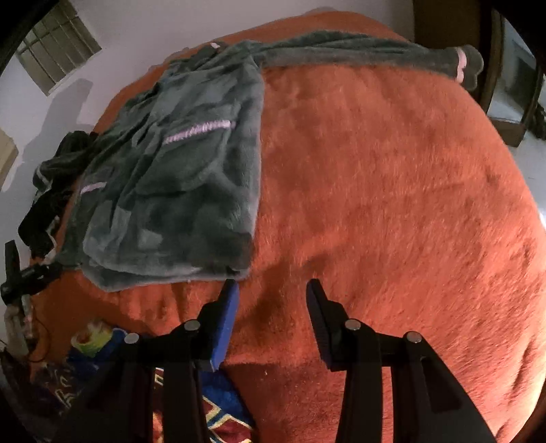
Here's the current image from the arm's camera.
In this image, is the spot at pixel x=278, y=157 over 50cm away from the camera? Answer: no
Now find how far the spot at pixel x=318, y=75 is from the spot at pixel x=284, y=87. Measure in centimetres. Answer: Close to 6cm.
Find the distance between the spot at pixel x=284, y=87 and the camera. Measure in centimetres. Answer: I'd estimate 27cm.
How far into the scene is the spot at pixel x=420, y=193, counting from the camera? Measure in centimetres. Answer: The depth is 15cm.
